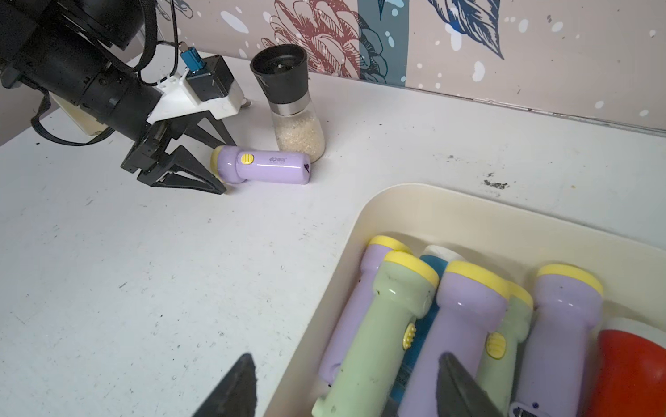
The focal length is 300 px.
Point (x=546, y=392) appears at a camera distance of 0.20 metres.
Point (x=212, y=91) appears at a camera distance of 0.29 metres.
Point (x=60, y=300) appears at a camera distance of 0.35 metres.
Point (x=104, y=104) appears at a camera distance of 0.30 metres.
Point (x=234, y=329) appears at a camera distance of 0.30 metres.
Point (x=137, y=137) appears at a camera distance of 0.32 metres.
